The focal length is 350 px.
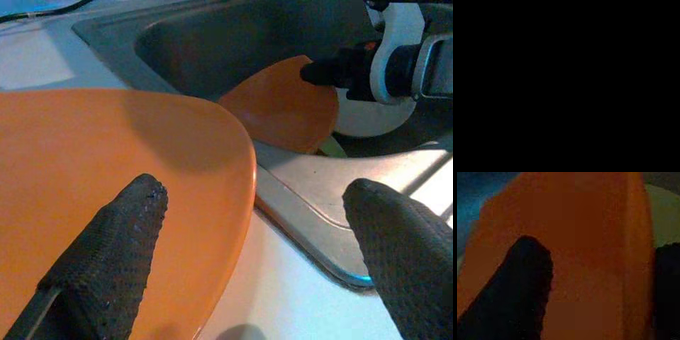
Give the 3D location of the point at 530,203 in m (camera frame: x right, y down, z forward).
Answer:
(-0.019, -0.027, 0.171)

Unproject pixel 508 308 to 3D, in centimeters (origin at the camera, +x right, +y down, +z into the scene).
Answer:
(-1.2, 1.1, 7.2)

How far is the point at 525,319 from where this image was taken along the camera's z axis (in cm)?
7.4

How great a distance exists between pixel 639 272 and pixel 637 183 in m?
0.037

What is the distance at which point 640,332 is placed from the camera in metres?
0.085

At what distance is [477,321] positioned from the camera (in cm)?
6.9

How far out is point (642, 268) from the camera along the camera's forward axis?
88 millimetres

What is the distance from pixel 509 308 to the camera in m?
0.072

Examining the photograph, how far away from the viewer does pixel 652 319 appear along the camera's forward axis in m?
0.085

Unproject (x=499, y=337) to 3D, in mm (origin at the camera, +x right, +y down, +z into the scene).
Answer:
(-13, 15, 66)

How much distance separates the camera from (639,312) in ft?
0.278

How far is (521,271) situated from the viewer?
8.6 centimetres

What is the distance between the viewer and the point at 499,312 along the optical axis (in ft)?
0.232
